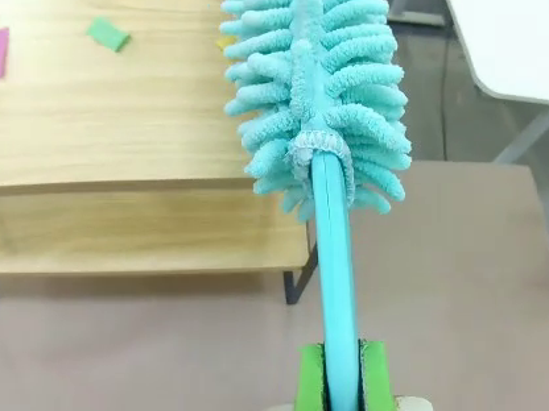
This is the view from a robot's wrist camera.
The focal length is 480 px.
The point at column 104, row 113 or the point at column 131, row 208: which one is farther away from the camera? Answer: the point at column 131, row 208
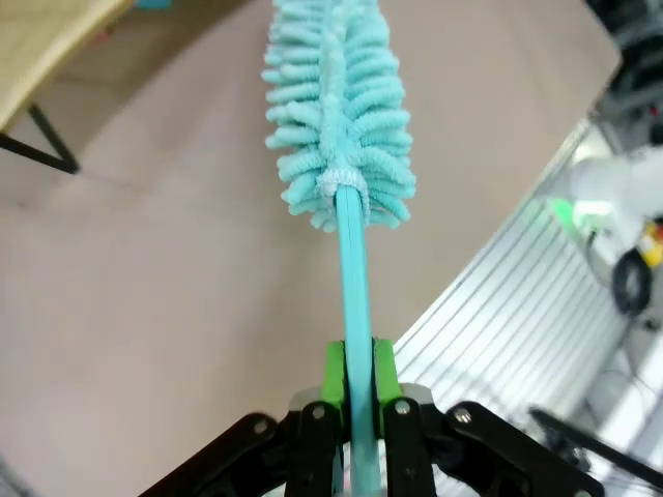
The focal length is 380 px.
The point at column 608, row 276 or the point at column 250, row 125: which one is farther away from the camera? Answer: the point at column 608, row 276
